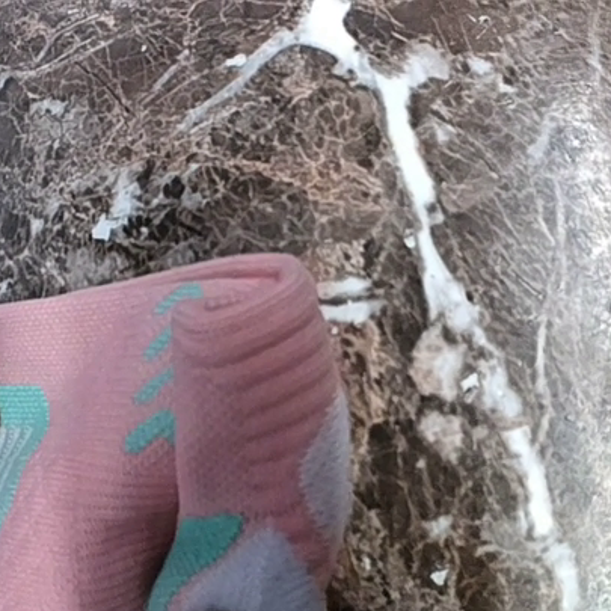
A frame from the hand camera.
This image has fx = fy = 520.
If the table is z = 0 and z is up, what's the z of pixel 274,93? around 0.0 cm
